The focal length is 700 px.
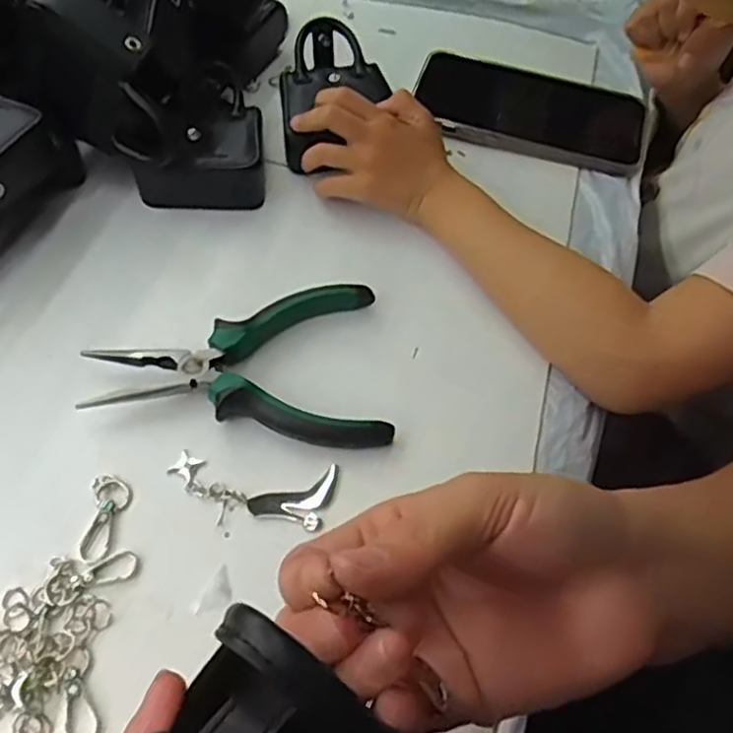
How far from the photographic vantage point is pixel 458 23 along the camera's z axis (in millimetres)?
567

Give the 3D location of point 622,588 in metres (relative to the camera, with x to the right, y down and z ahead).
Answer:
(0.080, 0.070, 0.221)

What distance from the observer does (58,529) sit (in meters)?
0.33

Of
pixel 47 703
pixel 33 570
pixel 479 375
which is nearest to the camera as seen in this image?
pixel 47 703

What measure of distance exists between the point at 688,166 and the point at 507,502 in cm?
34.5

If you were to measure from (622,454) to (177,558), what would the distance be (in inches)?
14.24

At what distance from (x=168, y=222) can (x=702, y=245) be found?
1.093 feet

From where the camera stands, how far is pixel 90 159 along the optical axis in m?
0.45

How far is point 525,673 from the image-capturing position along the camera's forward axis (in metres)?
0.22

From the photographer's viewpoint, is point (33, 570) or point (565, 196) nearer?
point (33, 570)

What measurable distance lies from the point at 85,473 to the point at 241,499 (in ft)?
0.25

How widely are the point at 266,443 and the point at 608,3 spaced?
0.47 m

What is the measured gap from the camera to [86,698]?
28.7 centimetres

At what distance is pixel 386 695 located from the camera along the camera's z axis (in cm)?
17.4

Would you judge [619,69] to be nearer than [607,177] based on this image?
No

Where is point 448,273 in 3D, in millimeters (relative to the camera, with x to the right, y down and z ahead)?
(48, -54, 406)

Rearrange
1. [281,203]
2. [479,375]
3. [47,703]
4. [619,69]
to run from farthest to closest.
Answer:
[619,69] → [281,203] → [479,375] → [47,703]

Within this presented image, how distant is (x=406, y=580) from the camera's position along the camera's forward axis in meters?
0.18

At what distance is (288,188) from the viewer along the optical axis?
0.44 metres

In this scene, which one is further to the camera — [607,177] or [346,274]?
[607,177]

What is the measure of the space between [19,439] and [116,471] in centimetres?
5.4

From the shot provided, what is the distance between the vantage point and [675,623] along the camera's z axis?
0.777ft

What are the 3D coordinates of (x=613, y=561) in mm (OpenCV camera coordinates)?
(77, 61, 219)
